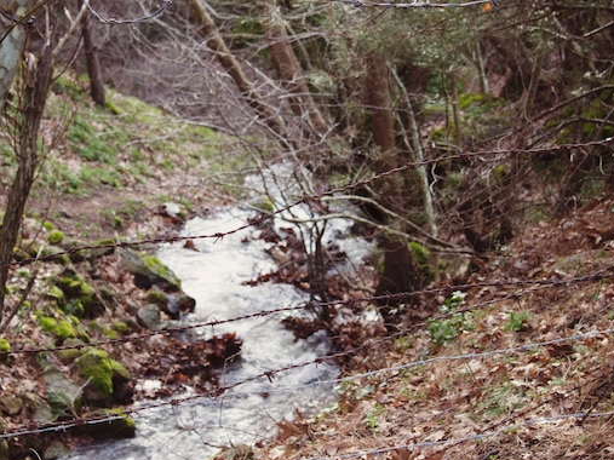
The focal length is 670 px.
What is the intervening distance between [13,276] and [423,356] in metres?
5.31

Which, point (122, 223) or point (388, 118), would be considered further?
point (122, 223)

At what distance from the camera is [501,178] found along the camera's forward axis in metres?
8.17

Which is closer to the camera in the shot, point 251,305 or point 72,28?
point 72,28

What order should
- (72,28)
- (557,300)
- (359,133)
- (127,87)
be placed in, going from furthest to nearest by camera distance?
(127,87), (359,133), (557,300), (72,28)

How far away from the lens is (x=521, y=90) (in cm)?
1342

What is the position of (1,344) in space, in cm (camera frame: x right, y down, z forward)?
(-328, 123, 714)

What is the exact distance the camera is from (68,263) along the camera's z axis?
9528mm

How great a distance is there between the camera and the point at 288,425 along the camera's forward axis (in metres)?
5.82

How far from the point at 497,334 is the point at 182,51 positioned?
19.4 ft

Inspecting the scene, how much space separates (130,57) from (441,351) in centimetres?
1851

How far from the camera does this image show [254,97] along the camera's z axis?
32.0 ft

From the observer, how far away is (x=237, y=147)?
9.62 meters

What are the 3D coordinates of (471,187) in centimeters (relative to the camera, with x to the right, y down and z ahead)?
(179, -47, 743)

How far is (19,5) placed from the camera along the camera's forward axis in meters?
2.68

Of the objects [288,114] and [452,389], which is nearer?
[452,389]

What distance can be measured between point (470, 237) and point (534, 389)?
483cm

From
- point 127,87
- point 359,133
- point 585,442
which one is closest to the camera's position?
point 585,442

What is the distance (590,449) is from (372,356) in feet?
14.0

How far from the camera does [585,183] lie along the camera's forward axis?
26.8 feet

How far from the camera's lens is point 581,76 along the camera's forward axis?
945 cm

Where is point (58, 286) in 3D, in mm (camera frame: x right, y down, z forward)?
(-3369, 764, 9032)

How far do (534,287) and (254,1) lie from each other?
30.6ft
